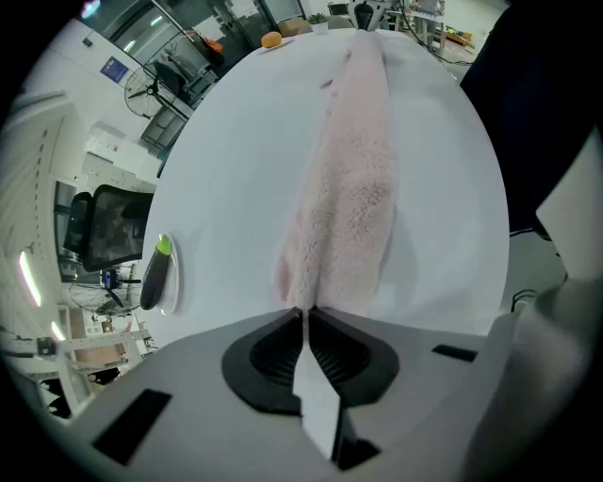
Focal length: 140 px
1. So which is further, the point at (240,213) or the point at (403,313)?
the point at (240,213)
2. The point at (260,188) — depth?
158 millimetres
3. Tell me the distance between the camera and the point at (406,322).
97 millimetres
4. What's the depth to the point at (285,274)?
139 millimetres
